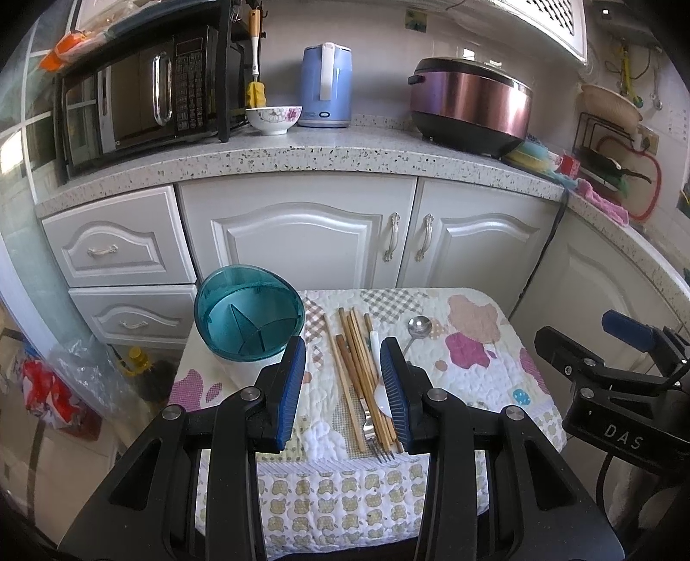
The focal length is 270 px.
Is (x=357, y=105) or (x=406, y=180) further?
(x=357, y=105)

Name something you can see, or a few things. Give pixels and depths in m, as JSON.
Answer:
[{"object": "chopsticks", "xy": [358, 367], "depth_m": 0.360}]

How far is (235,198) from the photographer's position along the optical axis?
0.423 metres

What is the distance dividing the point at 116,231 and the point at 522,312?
1.084 metres

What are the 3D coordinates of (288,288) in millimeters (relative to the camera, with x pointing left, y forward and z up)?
(62, 307, -7)

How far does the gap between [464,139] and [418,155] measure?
0.198 meters

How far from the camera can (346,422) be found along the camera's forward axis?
29.8 centimetres

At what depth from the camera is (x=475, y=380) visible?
1.144ft

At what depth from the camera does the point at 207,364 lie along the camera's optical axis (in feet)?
1.138

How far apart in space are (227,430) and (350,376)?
0.309m

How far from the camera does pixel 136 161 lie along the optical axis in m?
0.379

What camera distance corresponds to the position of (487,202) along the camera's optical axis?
479 millimetres

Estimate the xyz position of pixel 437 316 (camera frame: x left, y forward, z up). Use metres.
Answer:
(-0.173, 0.457, -0.061)

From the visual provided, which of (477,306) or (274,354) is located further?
(477,306)

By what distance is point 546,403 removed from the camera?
29.8 cm

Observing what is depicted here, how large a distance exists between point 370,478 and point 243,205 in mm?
456

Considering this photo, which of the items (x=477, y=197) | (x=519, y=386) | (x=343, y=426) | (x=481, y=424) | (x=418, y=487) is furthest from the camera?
(x=477, y=197)

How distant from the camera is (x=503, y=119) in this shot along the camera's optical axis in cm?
40.8
